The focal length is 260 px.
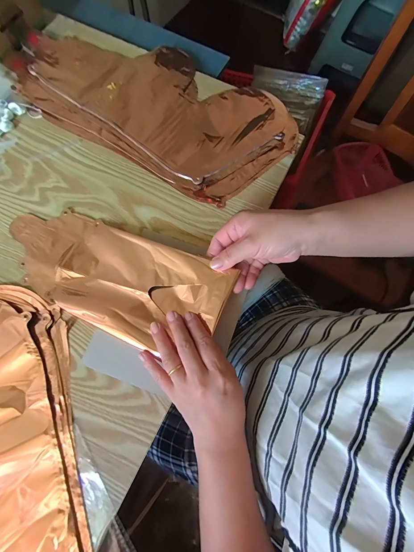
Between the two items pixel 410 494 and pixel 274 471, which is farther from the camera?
pixel 274 471

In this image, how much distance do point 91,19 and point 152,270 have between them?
1.813 feet

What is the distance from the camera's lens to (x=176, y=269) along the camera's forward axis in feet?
1.07

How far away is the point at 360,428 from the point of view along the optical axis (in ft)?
0.66

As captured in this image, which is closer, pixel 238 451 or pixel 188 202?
pixel 238 451

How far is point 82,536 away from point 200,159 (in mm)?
480

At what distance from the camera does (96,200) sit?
1.260 ft

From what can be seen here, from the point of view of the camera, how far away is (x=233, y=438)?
0.873 ft

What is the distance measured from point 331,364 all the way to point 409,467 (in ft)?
0.32

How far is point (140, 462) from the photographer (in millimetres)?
291

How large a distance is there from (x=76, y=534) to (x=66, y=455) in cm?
7.3

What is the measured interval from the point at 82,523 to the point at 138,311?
22.6cm

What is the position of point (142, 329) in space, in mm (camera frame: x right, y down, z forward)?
(-79, 65, 317)

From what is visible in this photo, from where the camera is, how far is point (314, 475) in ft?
0.67

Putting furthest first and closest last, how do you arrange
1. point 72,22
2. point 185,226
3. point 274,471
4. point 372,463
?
point 72,22 > point 185,226 > point 274,471 > point 372,463

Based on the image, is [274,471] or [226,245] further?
[226,245]

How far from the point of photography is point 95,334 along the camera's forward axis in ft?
1.09

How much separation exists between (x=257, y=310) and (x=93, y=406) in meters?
0.35

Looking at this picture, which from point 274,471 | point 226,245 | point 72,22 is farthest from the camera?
point 72,22

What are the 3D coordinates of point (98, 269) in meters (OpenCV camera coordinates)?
(-0.145, -0.009, 0.348)

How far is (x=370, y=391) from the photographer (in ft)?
0.68

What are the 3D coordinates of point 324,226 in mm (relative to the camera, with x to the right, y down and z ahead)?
(121, -51, 270)

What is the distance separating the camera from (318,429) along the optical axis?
22.6 cm
